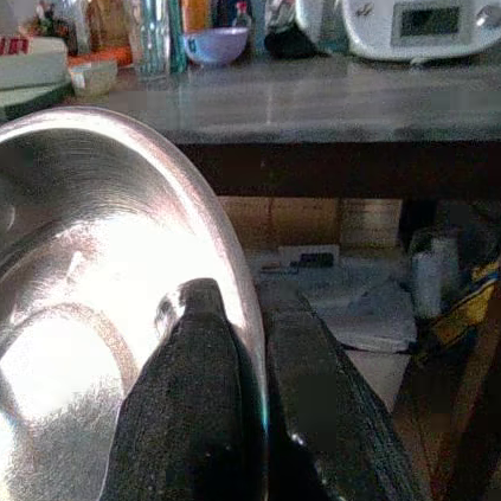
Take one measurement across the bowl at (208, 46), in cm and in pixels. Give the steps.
True size ≈ 11.9 cm
Edge pixels: (185, 46), (244, 46)
Size in pixels = 244 - 185 = 59 px
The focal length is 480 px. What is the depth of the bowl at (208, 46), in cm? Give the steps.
Distance = focal length · true size / size in pixels = 480 · 11.9 / 59 = 96.8 cm
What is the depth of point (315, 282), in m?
1.045
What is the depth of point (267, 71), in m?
0.857
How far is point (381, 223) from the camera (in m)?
1.065
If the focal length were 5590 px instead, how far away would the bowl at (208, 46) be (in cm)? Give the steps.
Distance = focal length · true size / size in pixels = 5590 · 11.9 / 59 = 1127.5 cm
